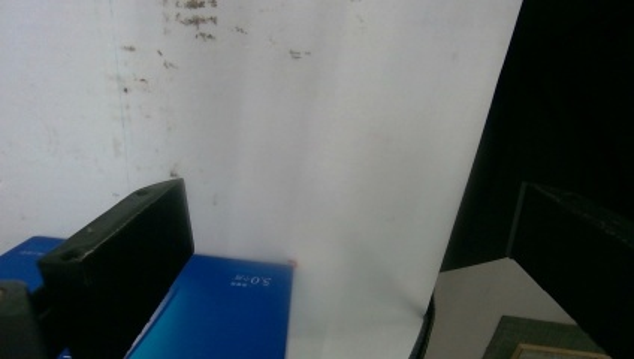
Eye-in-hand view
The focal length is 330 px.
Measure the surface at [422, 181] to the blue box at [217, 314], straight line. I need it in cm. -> ~20.1 cm.
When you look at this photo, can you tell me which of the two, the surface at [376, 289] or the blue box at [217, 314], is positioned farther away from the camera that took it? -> The surface at [376, 289].
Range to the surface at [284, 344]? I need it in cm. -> ~22.8 cm.
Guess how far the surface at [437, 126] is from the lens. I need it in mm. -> ~272 mm.
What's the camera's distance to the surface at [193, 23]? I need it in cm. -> ~24.0 cm.
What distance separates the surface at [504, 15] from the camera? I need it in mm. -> ~243 mm.
